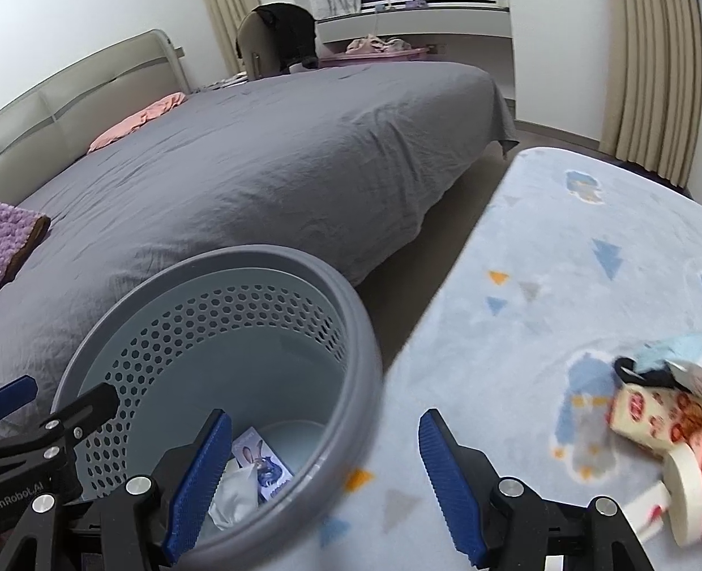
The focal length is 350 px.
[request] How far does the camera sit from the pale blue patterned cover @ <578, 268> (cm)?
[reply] 24.3
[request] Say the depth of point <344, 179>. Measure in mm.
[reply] 534
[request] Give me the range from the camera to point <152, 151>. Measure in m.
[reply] 0.742
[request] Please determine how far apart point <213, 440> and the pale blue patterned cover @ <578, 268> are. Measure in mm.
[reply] 283
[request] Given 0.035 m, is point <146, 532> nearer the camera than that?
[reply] No.
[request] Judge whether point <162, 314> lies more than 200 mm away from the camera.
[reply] Yes.
